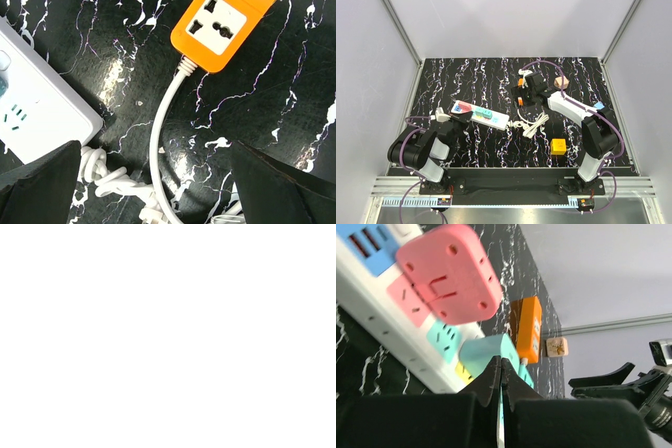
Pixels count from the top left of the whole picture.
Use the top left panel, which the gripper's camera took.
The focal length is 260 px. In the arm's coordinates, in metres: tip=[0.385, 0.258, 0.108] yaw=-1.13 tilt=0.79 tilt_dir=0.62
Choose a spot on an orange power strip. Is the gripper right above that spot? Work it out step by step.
Orange power strip: pixel (242, 2)
Where the gripper would land: (174, 123)
Offset right in the image ≈ 0.054 m
Offset up in the image ≈ 0.094 m
Image right, in the arm's axes = (cos(yaw), sin(yaw)) = (cos(-1.13), sin(-1.13)) = (0.427, -0.904)
Image up, in the arm's axes = (-sin(yaw), cos(yaw)) = (0.904, 0.427)
Move = offset right × image right + offset up × image up = 0.054 × (0.427, -0.904) + 0.094 × (0.904, 0.427) = (0.108, -0.009) m
Target = tip + move = (0.385, 0.258) + (0.108, -0.009) = (0.493, 0.249) m
Length of the move = √(0.108² + (-0.009)²) = 0.108 m
Lined up (within 0.02 m)? 0.108 ≥ 0.02, so no
